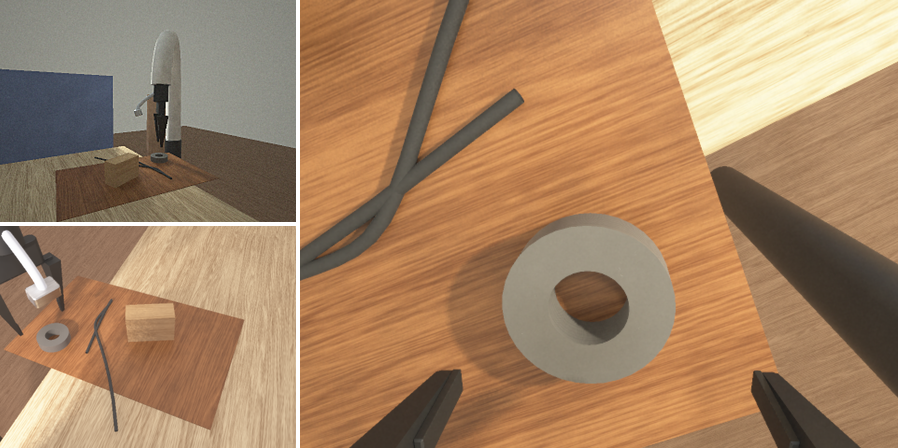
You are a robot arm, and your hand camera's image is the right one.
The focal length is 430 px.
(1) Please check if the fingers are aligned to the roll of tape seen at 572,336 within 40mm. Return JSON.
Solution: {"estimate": true}
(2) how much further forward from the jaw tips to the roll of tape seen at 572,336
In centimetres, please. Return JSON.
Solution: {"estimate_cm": 4.5}
